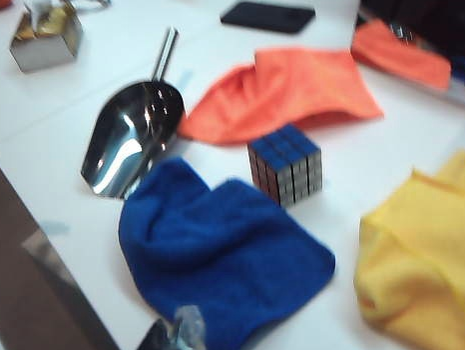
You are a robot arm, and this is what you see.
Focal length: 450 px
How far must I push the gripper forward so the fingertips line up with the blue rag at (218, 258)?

The blue rag at (218, 258): 26 centimeters.

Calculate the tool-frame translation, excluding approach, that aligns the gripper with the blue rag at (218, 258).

Move the gripper 1 centimeter to the right and 24 centimeters down.

